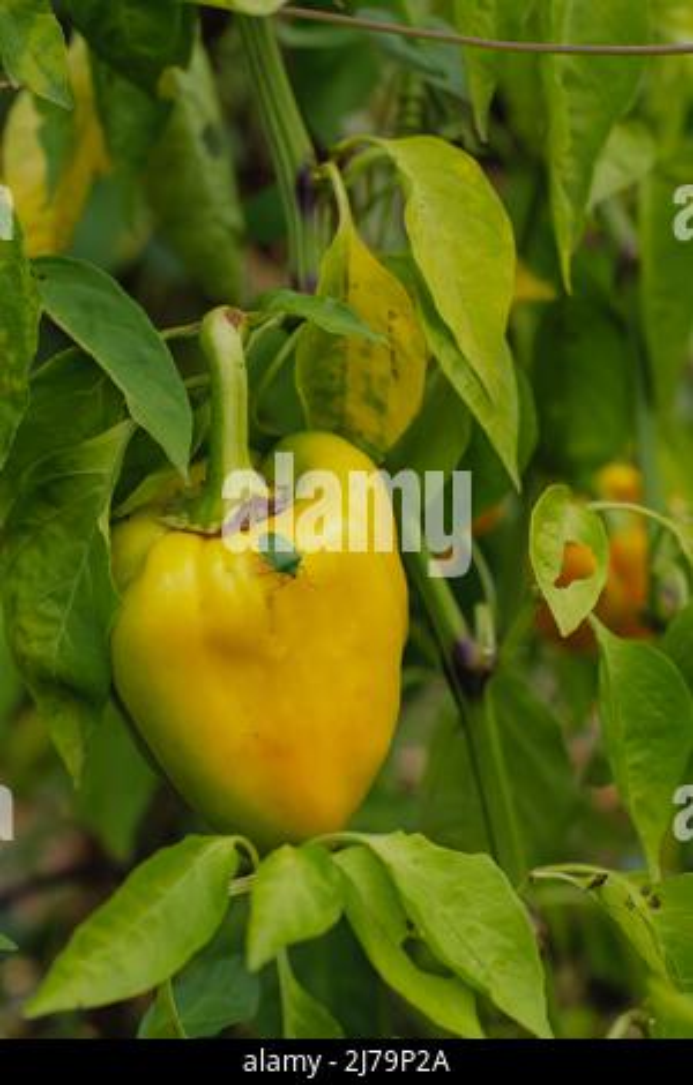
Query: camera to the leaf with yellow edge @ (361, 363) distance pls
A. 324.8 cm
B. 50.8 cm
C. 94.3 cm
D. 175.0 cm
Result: C.
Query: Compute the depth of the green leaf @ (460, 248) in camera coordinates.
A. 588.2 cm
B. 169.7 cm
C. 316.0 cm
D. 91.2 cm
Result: D.
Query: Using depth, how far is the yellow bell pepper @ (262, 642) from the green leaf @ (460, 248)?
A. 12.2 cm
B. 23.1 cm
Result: A.
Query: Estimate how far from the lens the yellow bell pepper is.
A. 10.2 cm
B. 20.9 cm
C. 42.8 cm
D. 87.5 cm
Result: D.
